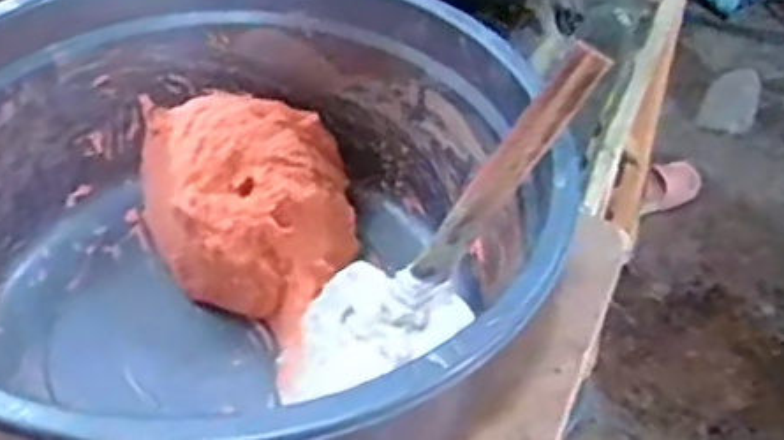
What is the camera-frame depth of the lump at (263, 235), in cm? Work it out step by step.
Opposite edges: (281, 101), (283, 350)
Real size across the view: about 18.0 cm
Size in pixels = sqrt((283 - 281)^2 + (350 - 101)^2) = 249 px
Focal length: about 990 px
Depth = focal length * real size / size in pixels = 990 * 18.0 / 249 = 71.6 cm
